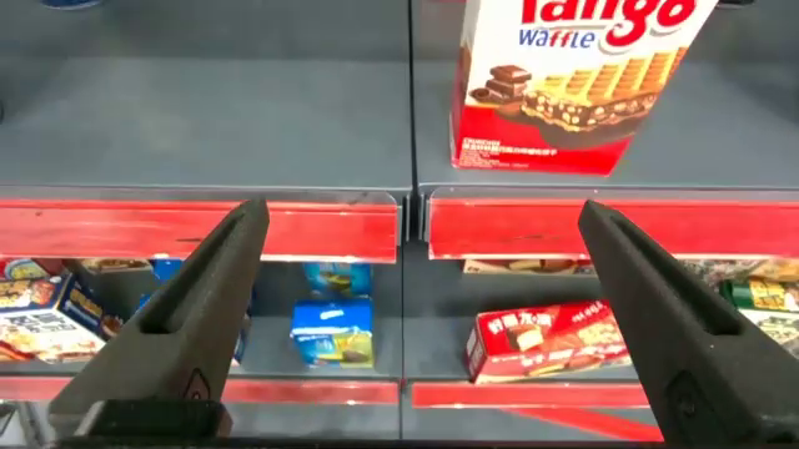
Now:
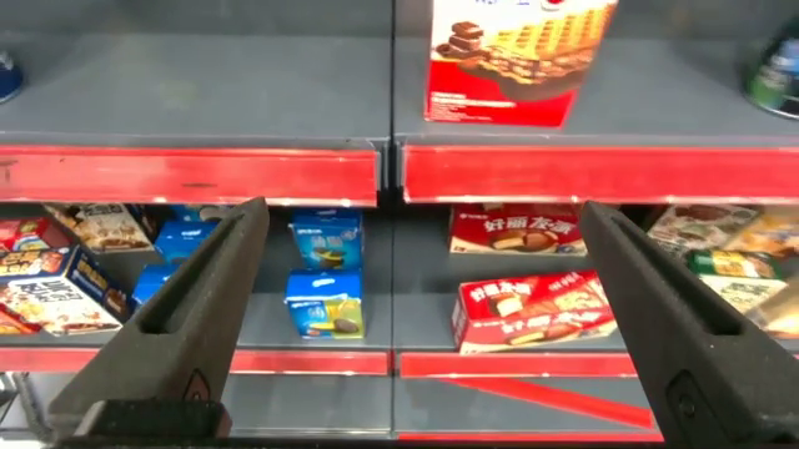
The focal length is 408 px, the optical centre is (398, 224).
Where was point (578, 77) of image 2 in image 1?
[635, 124]
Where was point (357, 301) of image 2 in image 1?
[368, 334]
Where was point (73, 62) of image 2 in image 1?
[55, 93]
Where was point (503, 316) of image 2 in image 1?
[523, 350]
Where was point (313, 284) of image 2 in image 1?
[321, 317]
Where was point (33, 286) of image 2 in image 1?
[23, 318]
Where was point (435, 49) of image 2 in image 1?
[469, 93]
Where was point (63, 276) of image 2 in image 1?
[54, 308]
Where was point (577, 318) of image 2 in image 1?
[601, 351]
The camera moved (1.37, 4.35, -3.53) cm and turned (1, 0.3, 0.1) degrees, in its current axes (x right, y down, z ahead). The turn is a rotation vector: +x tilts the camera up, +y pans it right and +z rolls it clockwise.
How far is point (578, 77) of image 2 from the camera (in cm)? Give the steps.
Match in image 1: (635, 124)
Lens distortion: small
Corrected for the turn = (635, 124) rotated by (-1, -0.3, -0.1) degrees = (631, 131)
Disparity in y = 131 − 77 = 54 px
Pixels from centre = 131 − 224 = -93 px
Depth = (focal length × move down − pixels from centre × move ahead) / disparity = (408 × 4.35 − (-93) × (-3.53)) / 54 = (1774.8 − 328.29) / 54 = 1446.51 / 54 = 26.8 cm
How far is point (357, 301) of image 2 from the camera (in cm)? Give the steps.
Match in image 1: (368, 334)
Lens distortion: small
Corrected for the turn = (368, 334) rotated by (-1, -0.3, -0.1) degrees = (366, 342)
Disparity in y = 342 − 301 = 41 px
Pixels from centre = 342 − 224 = 118 px
Depth = (focal length × move down − pixels from centre × move ahead) / disparity = (408 × 4.35 − 118 × (-3.53)) / 41 = (1774.8 − (-416.54)) / 41 = 2191.34 / 41 = 53.4 cm
